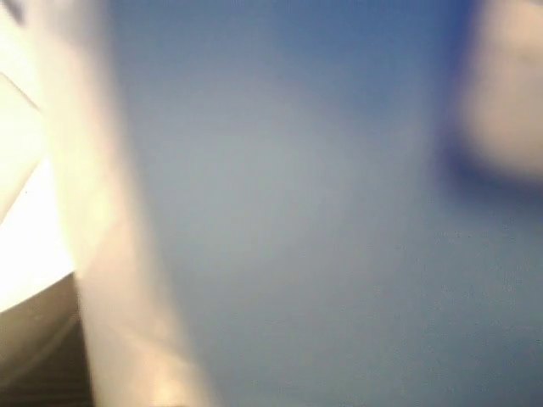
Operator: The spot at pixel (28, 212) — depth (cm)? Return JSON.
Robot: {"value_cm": 50}
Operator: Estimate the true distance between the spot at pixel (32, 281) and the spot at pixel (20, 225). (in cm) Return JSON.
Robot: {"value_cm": 15}
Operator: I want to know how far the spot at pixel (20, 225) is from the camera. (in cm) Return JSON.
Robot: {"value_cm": 49}
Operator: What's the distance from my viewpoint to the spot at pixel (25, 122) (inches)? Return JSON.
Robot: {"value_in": 26}
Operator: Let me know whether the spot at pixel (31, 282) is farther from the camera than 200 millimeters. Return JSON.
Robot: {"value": true}
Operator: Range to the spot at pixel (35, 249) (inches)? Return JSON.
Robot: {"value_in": 16}
